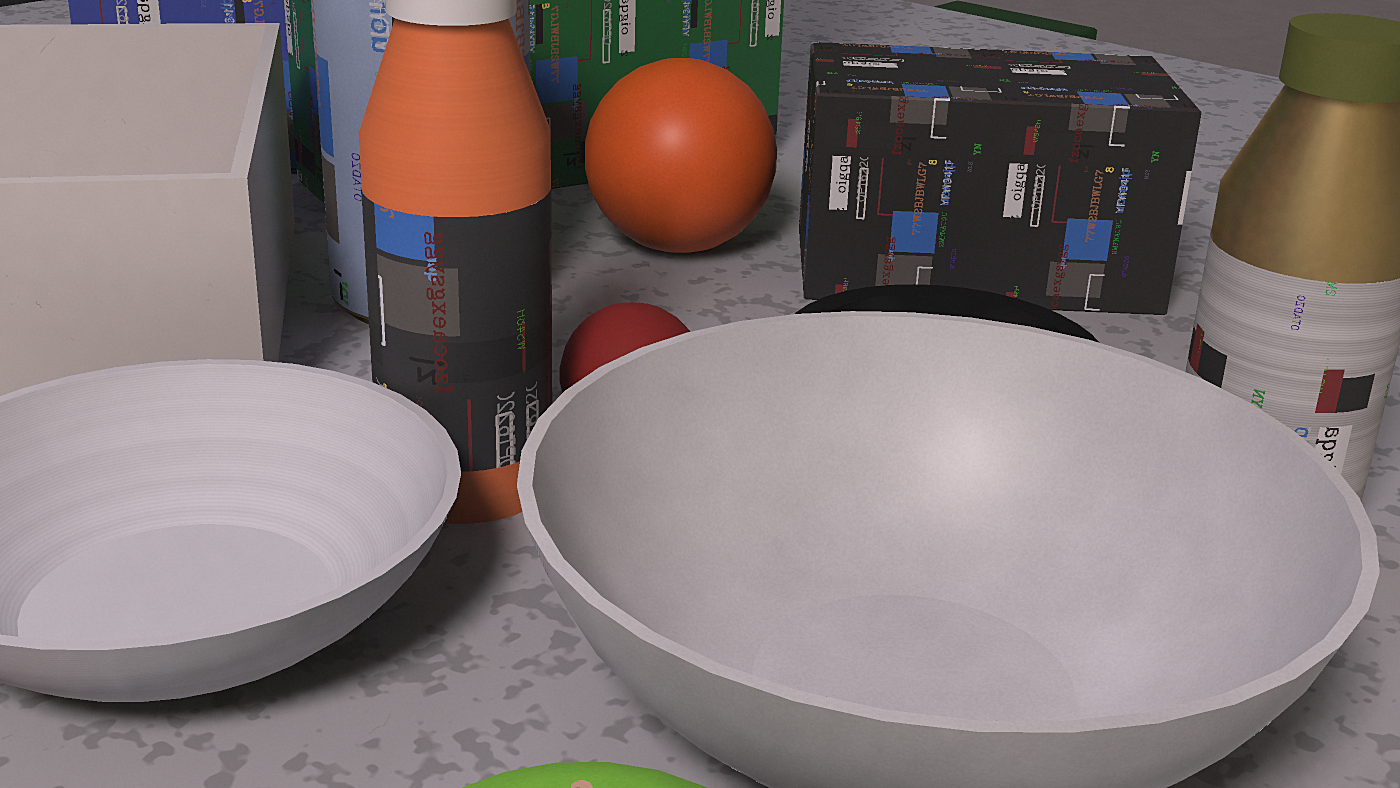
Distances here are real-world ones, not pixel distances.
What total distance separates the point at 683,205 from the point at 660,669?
11.79 inches

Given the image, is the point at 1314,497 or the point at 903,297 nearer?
the point at 1314,497

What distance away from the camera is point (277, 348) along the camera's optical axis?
49.6 centimetres

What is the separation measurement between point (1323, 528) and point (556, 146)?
0.383 m

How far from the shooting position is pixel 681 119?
21.59 inches

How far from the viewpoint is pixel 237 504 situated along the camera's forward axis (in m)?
0.404

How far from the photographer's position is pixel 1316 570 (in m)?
0.326

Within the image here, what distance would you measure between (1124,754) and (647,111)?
338 mm

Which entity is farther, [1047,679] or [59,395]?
[59,395]

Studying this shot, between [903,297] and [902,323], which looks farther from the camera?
[903,297]

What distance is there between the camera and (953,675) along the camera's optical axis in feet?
1.163

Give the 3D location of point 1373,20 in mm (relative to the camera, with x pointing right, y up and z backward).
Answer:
(156, 86, -378)

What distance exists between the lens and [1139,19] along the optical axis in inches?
165.71

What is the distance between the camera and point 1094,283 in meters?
0.549

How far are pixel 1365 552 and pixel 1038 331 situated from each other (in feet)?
0.358

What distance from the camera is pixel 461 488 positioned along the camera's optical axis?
0.409 metres

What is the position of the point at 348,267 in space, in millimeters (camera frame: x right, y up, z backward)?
(-110, 40, -514)
